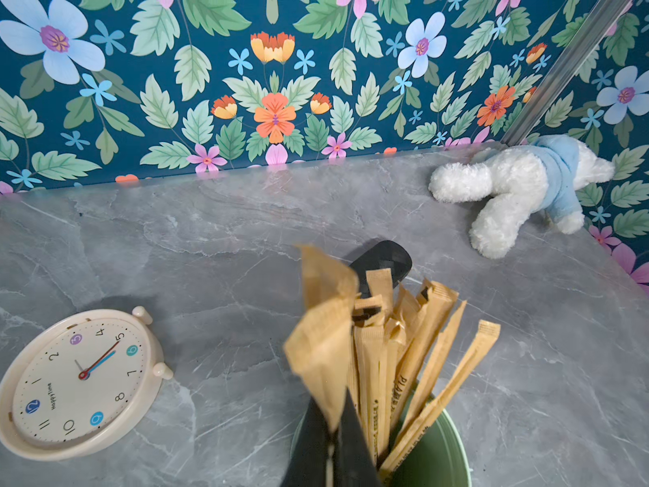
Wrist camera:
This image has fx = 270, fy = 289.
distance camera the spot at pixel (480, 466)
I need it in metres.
0.290 metres.
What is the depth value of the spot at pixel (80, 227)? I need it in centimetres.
39.5 centimetres.
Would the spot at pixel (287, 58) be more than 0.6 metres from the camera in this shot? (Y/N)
N.
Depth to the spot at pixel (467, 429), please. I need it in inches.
12.2 inches.
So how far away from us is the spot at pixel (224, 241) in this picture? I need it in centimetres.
41.0 centimetres.
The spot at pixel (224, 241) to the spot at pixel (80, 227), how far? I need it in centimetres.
19.5 centimetres.
